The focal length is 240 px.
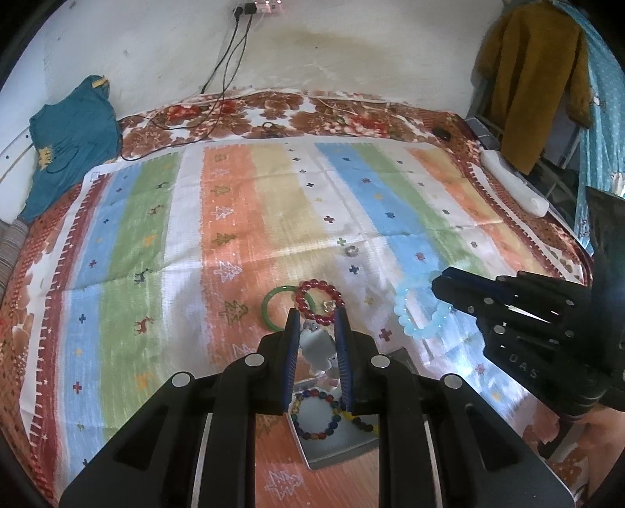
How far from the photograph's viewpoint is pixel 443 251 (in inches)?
17.42

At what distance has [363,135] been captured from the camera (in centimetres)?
75.5

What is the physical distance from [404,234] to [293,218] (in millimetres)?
218

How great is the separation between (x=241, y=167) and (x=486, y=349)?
564mm

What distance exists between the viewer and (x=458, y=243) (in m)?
0.471

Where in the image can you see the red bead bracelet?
[318,301]

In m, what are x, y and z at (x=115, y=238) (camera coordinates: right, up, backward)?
(-0.384, 0.037, -0.337)

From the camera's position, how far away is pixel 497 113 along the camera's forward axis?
76.7 centimetres

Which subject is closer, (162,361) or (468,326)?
(162,361)

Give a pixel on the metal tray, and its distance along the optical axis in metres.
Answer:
[336, 453], 0.205 metres

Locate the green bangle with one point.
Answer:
(274,309)

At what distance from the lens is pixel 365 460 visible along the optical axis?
0.199 meters

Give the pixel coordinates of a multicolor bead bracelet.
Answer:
(316, 414)

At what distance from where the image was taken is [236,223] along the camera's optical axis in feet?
1.338

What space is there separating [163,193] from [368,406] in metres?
0.535

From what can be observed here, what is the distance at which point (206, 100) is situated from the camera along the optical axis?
698 millimetres

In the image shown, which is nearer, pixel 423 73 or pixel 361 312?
pixel 361 312

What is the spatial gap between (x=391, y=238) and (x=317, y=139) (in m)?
0.431

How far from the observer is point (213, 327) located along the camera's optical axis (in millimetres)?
283

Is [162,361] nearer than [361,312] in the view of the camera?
Yes

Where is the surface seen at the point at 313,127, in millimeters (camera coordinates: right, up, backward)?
(-12, 437, -721)
